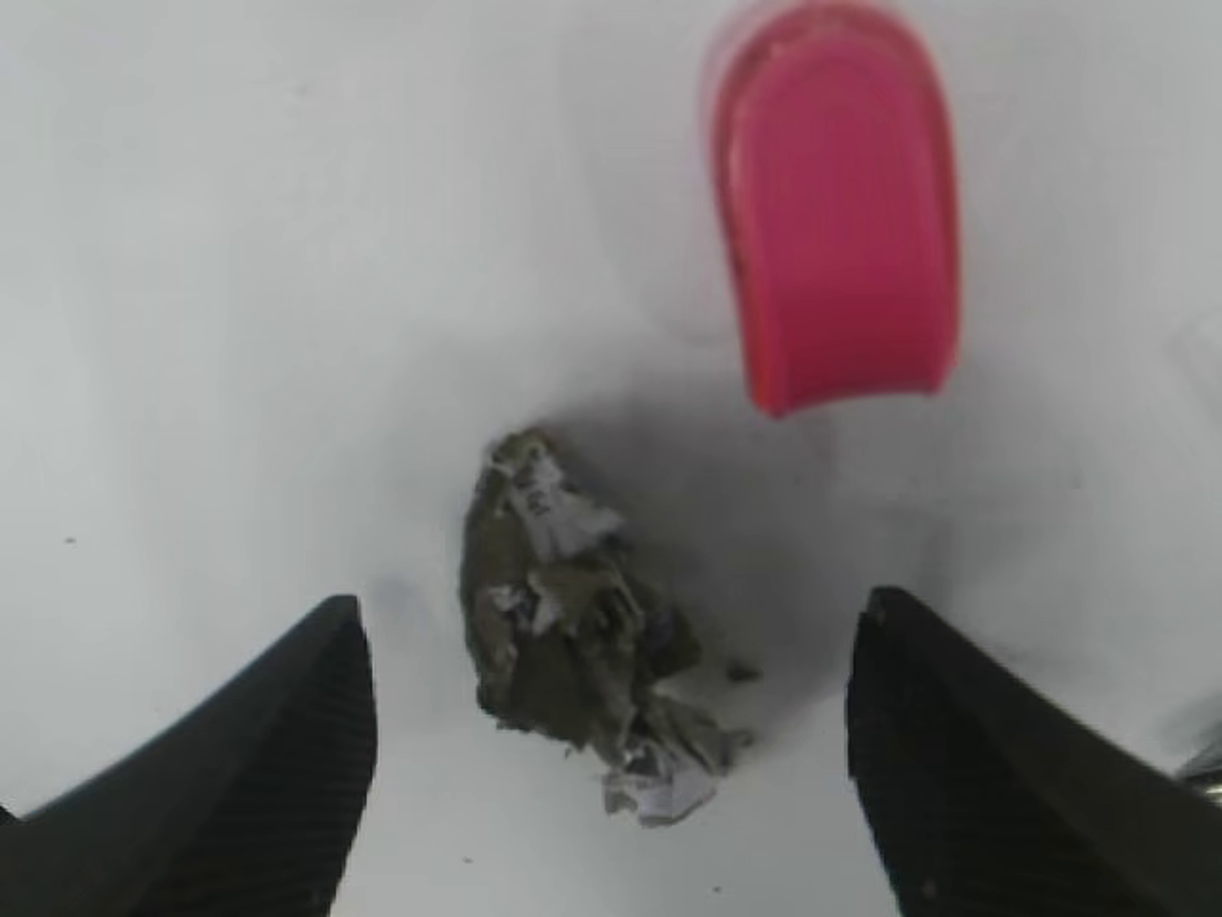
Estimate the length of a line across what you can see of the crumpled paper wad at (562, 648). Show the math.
Real span ≈ 2.6 cm
Edge pixels: (480, 704), (652, 587)
Apparent span = sqrt((652 - 480)^2 + (704 - 587)^2) = 208 px
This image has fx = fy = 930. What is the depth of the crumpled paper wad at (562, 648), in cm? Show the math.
Distance = focal length * real span / apparent span = 930 * 2.6 / 208 = 11.6 cm
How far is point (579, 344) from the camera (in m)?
0.118
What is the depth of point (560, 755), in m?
0.139
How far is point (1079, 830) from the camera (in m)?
0.068
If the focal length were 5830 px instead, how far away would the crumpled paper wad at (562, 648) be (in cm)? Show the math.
Distance = focal length * real span / apparent span = 5830 * 2.6 / 208 = 72.9 cm
